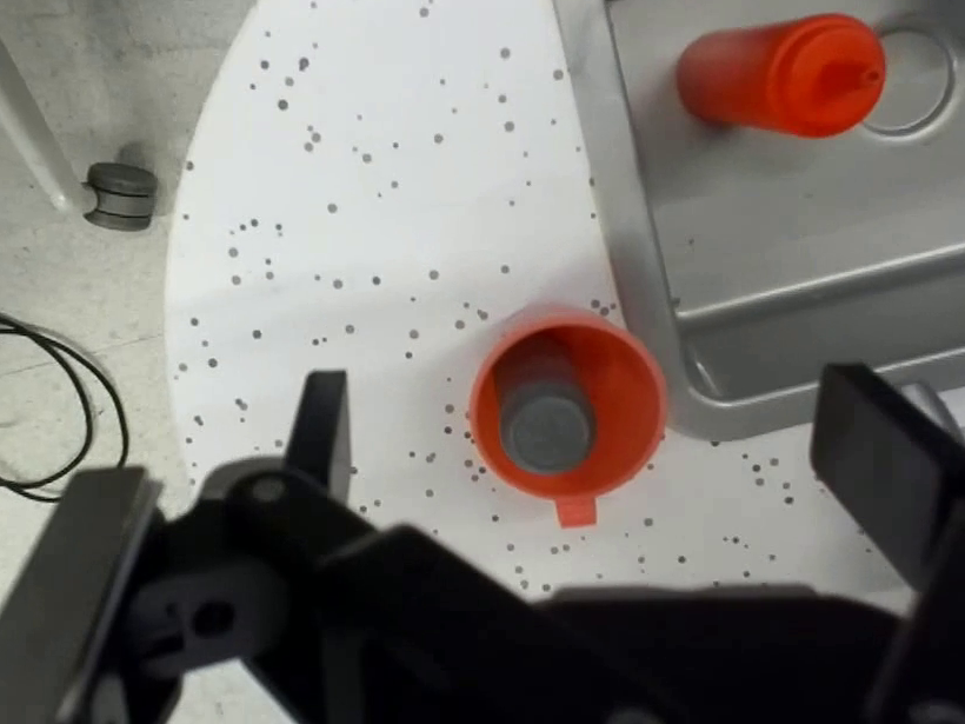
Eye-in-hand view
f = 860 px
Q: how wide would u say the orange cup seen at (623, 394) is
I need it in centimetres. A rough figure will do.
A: Roughly 5 cm.
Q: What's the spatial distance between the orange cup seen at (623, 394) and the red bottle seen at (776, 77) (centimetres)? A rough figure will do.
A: Roughly 10 cm.
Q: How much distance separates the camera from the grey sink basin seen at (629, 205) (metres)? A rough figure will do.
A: Roughly 0.26 m.
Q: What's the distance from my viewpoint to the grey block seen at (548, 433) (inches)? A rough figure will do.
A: Roughly 9 in.
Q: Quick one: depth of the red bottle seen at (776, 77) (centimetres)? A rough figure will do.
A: Roughly 23 cm.
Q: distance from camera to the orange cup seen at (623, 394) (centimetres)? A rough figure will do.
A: Roughly 24 cm.
